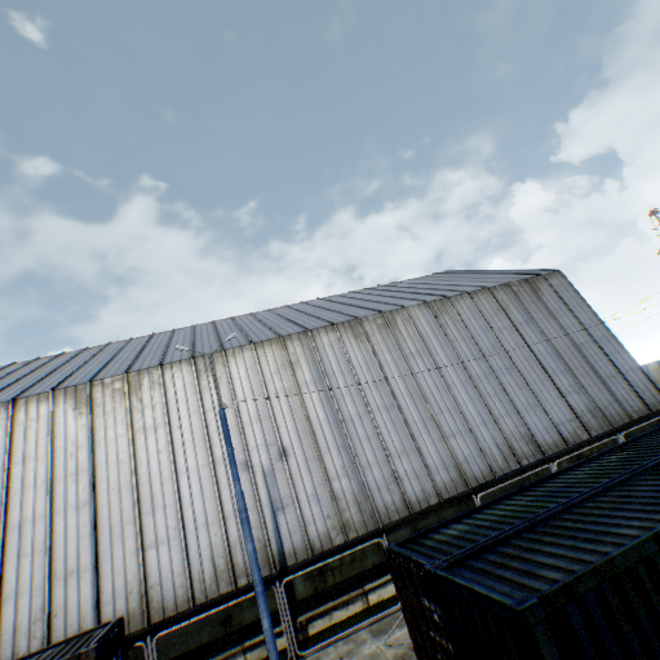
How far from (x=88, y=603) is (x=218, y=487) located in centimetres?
522

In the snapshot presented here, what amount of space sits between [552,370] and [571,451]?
4341mm

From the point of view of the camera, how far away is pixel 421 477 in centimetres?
1847

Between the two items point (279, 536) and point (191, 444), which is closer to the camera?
point (279, 536)

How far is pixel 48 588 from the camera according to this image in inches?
594

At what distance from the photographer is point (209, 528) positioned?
16.6 metres

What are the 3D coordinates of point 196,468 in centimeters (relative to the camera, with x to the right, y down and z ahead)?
(-542, 563, 1768)

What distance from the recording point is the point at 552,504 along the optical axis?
876cm

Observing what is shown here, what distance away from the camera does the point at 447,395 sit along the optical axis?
67.9 ft

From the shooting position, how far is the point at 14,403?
1822 centimetres

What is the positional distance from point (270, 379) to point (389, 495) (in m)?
7.38

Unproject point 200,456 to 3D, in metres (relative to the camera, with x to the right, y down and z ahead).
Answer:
(-5.35, 5.24, 17.92)

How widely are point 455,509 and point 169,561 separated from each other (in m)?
11.3

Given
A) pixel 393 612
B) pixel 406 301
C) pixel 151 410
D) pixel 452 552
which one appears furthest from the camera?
pixel 406 301

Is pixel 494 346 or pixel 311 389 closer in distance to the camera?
pixel 311 389

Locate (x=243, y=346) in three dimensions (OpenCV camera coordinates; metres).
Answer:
(-4.26, 0.81, 20.84)

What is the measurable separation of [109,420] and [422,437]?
13759 mm

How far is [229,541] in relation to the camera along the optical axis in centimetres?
1645

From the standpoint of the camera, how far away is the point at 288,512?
1718 centimetres

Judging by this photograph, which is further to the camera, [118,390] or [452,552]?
[118,390]

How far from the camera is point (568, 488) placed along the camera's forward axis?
943cm

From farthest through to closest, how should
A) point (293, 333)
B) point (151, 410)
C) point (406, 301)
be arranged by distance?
point (406, 301), point (293, 333), point (151, 410)

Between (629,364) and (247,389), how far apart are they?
21103 mm
